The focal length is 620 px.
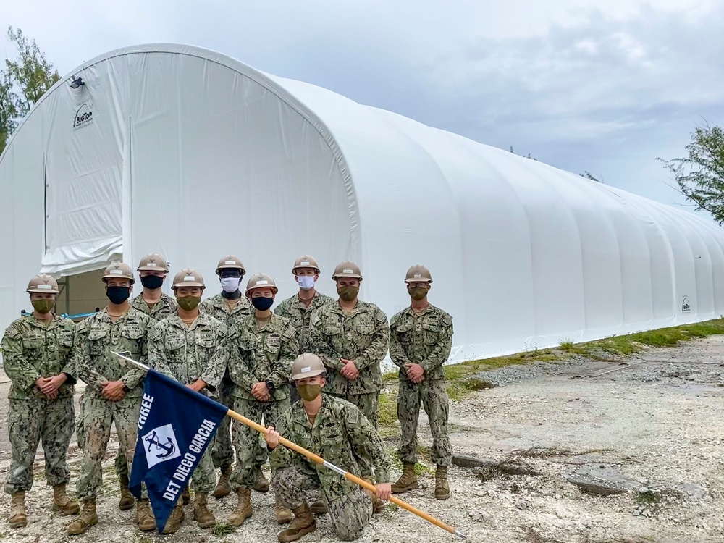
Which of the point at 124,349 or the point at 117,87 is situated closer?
the point at 124,349

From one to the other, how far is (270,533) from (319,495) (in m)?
0.39

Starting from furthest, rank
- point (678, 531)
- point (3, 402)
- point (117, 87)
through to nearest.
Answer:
1. point (117, 87)
2. point (3, 402)
3. point (678, 531)

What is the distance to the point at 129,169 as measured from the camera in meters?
13.7

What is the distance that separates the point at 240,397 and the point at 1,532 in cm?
180

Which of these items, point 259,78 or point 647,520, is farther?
point 259,78

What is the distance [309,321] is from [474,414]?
295 cm

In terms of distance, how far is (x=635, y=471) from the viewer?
492cm

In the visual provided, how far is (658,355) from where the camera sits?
13352 mm

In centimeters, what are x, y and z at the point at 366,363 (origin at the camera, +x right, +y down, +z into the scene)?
(4, 70, 478)

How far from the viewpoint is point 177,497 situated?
3.92 metres

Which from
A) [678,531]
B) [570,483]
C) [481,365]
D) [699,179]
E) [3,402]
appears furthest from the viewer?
[699,179]

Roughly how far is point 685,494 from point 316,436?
2630mm

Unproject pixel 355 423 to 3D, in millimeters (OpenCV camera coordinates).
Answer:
(-44, 965, 3965)

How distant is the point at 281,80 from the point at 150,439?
8615 millimetres

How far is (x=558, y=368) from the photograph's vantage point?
36.5 ft

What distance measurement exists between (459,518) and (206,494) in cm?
172

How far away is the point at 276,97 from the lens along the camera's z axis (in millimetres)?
10875

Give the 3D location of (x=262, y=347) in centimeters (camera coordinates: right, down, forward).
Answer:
(-72, 55, 452)

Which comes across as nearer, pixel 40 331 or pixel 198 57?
pixel 40 331

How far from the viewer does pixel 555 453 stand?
219 inches

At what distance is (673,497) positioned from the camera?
4.30 meters

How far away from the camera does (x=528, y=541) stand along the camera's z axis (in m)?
3.76
